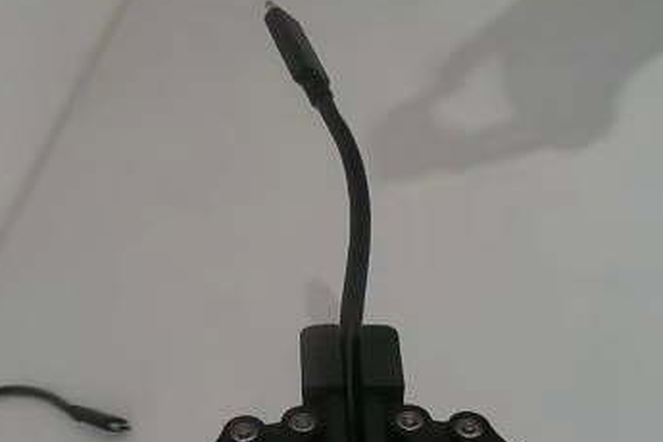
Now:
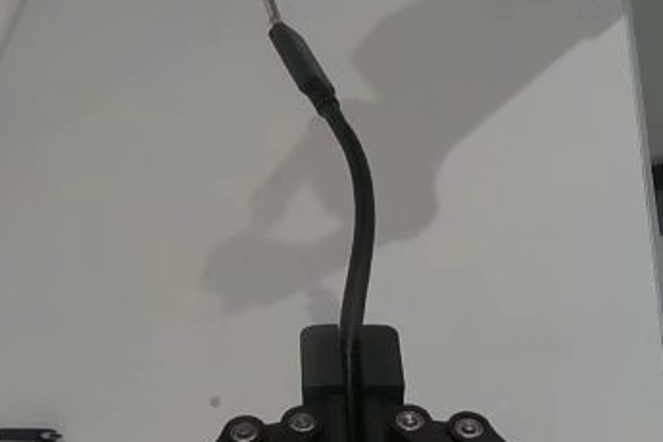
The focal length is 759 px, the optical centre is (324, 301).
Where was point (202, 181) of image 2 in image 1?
[308, 155]
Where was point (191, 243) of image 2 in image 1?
[289, 222]
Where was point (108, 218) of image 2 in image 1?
[205, 186]
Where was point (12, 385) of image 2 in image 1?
[92, 355]
